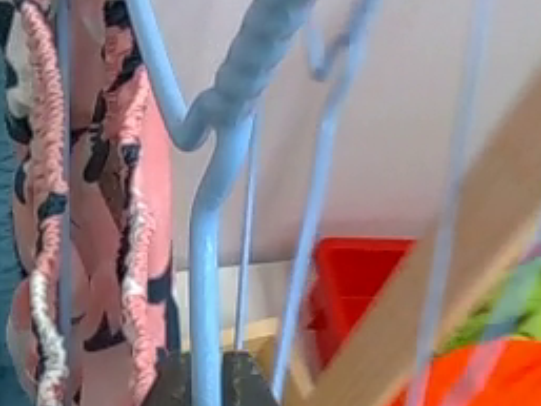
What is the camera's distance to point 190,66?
0.60 m

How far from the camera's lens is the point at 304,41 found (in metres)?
0.61

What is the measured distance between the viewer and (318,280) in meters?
0.77

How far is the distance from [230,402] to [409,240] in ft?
2.35

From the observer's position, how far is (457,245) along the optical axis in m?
0.46

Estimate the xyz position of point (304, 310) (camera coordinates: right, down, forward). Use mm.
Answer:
(32, 105, 800)

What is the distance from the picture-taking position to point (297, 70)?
0.64m

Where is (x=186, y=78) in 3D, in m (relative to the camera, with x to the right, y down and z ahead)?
(-0.062, -0.089, 0.605)

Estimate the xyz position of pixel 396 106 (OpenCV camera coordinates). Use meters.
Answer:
(0.106, -0.081, 0.712)

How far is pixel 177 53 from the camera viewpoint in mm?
583

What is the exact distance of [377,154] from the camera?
2.489 ft

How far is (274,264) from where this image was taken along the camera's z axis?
0.83 metres

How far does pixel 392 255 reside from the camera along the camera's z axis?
0.80 meters
